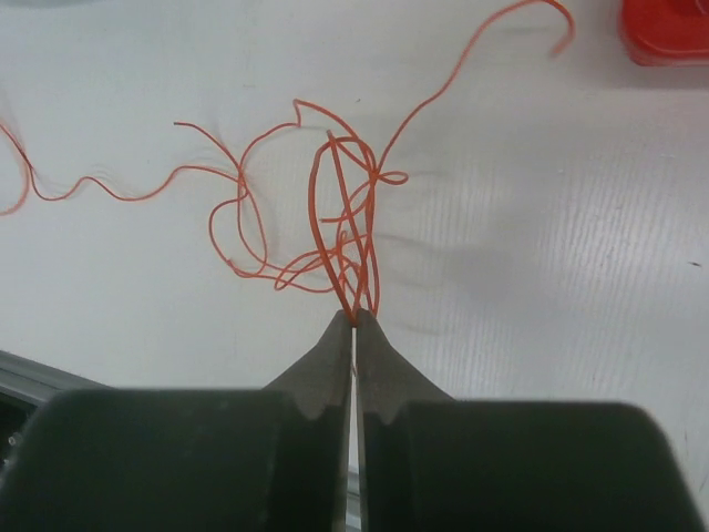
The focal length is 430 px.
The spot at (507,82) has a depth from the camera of 25.6 cm.
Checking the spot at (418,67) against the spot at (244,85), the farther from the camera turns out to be the spot at (244,85).
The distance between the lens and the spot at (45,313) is 42.2 cm.
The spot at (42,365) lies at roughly 43.6 cm from the camera.
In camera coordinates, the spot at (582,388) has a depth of 26.3 cm.
